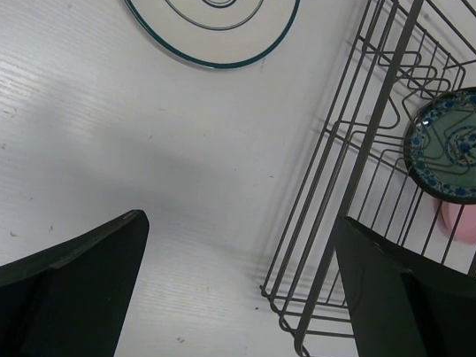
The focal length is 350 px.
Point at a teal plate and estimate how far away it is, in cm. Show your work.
Position in the image: (446, 135)
Endpoints: (447, 201), (462, 89)
Size in the image = √((462 - 447)² + (201 - 89)²) = 113 px
Real size ≈ 14.5 cm
Distance from the camera = focal length × real size / size in the image = 350 × 14.5 / 113 = 44.9 cm
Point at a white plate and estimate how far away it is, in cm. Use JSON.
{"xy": [220, 16], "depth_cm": 31.3}
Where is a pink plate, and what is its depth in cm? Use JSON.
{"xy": [474, 217], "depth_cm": 59.5}
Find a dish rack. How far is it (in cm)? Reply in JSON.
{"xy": [417, 50], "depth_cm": 45.6}
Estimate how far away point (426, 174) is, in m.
0.446
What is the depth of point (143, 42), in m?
0.289
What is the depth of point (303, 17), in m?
0.361
